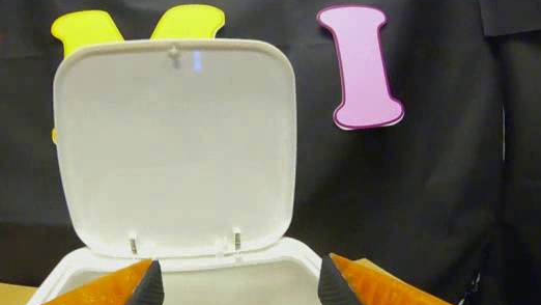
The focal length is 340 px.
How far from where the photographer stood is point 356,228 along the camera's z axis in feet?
2.324

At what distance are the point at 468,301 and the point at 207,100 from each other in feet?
3.318

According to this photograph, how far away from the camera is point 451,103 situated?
68.3 cm

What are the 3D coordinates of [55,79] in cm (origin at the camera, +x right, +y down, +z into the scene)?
(-15.0, -5.6, 19.2)

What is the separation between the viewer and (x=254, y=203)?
25.1cm

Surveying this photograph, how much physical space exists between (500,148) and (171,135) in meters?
0.788

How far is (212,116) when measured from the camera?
0.228 meters

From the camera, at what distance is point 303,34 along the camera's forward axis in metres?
0.625

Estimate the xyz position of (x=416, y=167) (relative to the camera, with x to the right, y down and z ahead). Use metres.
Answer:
(0.329, 0.043, 0.699)

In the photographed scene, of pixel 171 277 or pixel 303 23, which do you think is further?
pixel 303 23

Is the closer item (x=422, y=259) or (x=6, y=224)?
(x=6, y=224)

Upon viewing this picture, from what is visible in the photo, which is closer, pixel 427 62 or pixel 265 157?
pixel 265 157

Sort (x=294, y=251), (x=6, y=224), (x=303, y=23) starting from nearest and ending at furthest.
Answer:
(x=294, y=251) < (x=6, y=224) < (x=303, y=23)

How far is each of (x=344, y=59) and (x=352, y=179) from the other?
28.3 centimetres

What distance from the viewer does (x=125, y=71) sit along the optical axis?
8.04 inches

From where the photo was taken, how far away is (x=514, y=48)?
633mm

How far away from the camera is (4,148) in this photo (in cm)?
46.0

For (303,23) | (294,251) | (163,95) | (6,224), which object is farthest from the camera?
(303,23)

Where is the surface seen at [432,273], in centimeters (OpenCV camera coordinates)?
(40.8, 34.9, 71.2)

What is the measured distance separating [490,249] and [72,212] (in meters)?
0.942

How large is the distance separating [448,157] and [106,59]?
0.733 meters

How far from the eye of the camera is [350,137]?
0.664 m

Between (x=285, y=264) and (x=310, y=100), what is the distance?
0.444m
